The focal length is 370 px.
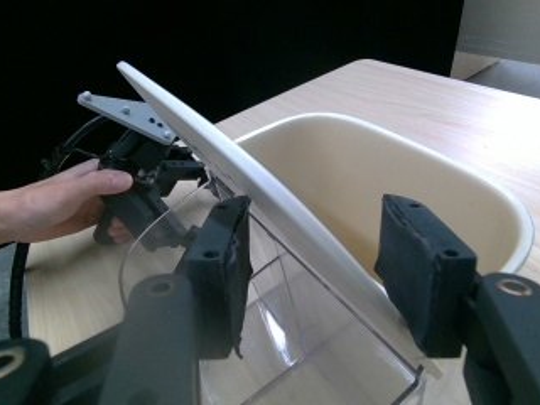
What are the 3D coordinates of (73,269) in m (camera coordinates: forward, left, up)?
(0.385, 0.202, -0.069)

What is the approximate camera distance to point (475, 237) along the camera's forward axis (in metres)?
0.163

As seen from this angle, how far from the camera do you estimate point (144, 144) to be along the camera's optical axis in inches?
12.09

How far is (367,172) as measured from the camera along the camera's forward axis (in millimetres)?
218

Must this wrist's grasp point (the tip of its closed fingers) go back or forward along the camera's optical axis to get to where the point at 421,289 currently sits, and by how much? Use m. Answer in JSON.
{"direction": "back", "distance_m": 0.034}

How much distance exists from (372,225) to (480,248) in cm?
7.8

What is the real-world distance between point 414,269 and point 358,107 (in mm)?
487

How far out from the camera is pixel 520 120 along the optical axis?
1.384ft

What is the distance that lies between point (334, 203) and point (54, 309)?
0.915 ft

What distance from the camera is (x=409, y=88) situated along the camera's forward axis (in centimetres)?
54.7

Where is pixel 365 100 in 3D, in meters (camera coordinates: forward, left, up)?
(0.548, -0.144, 0.154)

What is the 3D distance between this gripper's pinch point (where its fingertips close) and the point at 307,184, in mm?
143

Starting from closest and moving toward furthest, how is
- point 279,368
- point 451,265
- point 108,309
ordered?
point 451,265
point 279,368
point 108,309

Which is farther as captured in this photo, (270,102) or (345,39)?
(345,39)

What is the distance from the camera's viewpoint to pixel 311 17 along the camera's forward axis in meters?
1.057

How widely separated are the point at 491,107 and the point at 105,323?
503 mm

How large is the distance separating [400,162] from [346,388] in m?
0.147

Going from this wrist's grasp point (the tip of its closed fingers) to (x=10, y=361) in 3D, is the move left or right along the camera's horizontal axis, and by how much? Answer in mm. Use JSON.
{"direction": "left", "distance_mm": 52}

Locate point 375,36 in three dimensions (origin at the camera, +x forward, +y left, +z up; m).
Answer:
(1.217, -0.356, 0.560)

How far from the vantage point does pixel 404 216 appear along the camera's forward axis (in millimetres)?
88

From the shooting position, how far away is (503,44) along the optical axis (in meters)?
1.536

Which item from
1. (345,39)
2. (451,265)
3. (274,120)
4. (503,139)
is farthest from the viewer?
(345,39)

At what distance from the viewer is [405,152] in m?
0.187

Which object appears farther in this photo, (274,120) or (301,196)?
(274,120)

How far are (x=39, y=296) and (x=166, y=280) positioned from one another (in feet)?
1.198

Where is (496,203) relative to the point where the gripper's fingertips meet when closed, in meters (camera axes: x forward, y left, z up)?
(0.033, -0.079, 0.006)

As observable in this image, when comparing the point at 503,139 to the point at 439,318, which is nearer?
the point at 439,318
